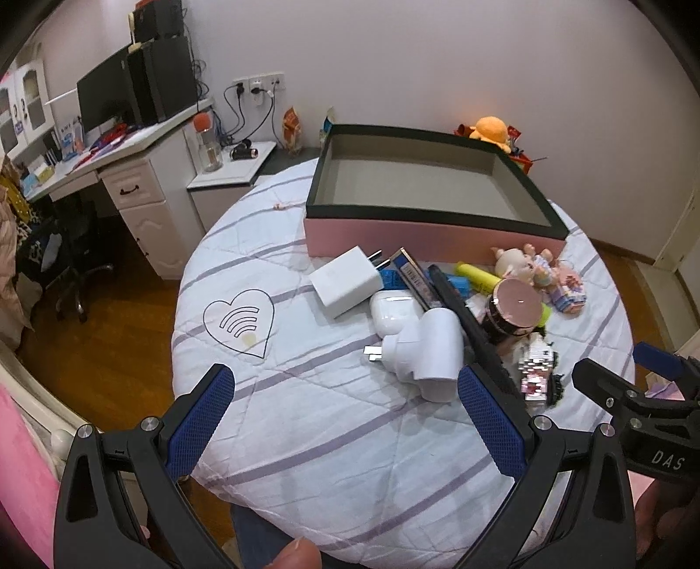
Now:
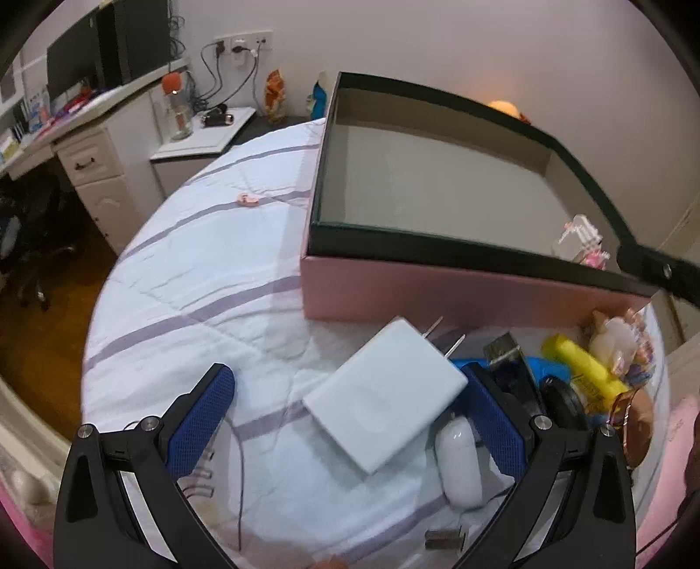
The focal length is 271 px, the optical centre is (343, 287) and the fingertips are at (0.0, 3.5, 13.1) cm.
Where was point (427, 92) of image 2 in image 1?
[398, 131]
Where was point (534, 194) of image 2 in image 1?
[474, 190]
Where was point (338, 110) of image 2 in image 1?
[332, 150]
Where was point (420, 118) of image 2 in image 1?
[392, 148]
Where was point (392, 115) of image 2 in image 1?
[370, 149]
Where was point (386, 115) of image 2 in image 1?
[366, 150]
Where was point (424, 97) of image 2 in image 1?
[396, 134]
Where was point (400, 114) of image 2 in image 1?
[376, 148]
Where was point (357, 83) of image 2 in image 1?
[344, 131]
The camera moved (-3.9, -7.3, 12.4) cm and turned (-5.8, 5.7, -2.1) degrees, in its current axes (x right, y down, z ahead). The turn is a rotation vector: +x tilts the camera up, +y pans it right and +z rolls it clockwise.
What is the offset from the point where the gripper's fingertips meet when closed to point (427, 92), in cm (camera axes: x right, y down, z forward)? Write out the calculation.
Match in image 1: (398, 131)
Lens distortion: too large to triangulate
Depth ~ 21.6 cm
Right of the camera ~ 8.7 cm
Down from the camera ~ -20.2 cm
Offset = (right, down, depth) - fingertips = (8.7, -20.2, 21.6) - (0.0, 3.5, 13.1) = (8.7, -23.7, 8.5) cm
Would closing now pinch that exact spot? no
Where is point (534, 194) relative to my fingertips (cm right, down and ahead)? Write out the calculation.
Match in image 1: (474, 190)
Lens distortion: too large to triangulate
Depth ~ 22.3 cm
Right of the camera ~ 20.5 cm
Down from the camera ~ -9.9 cm
Offset = (right, down, depth) - fingertips = (20.5, -9.9, 22.3) - (0.0, 3.5, 13.1) = (20.5, -13.4, 9.2) cm
Would closing now pinch that exact spot? no
